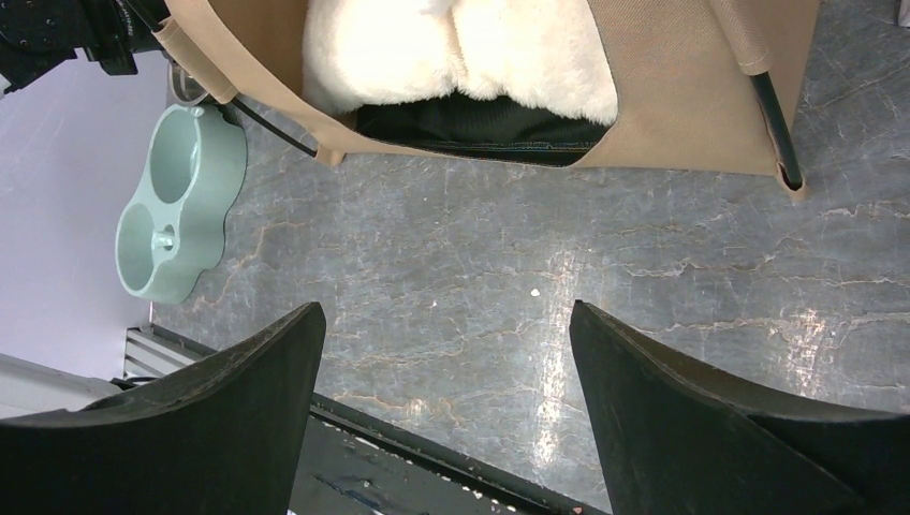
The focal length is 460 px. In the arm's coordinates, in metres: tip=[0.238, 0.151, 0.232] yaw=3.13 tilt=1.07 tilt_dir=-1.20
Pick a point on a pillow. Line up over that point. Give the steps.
Pillow: at (461, 55)
Where the gripper would land: (621, 298)
Gap right in the picture: about -0.078 m
Gap up in the picture: about 0.166 m
Picture right, in the arm's axes = (cos(yaw), sin(yaw)) = (cos(3.13), sin(3.13)) = (-1.000, 0.012)
Picture up, in the arm's axes = (-sin(yaw), cos(yaw)) = (-0.012, -1.000)
Move = gap right * picture right + gap up * picture up = -0.078 * (-1.000, 0.012) + 0.166 * (-0.012, -1.000) = (0.076, -0.167) m
Target = tip + move = (0.238, 0.151) + (0.076, -0.167) = (0.314, -0.016) m
Distance to move = sqrt(0.076^2 + (-0.167)^2) = 0.183 m
Lined up before the move (within 0.02 m)? 0.183 >= 0.02, so no
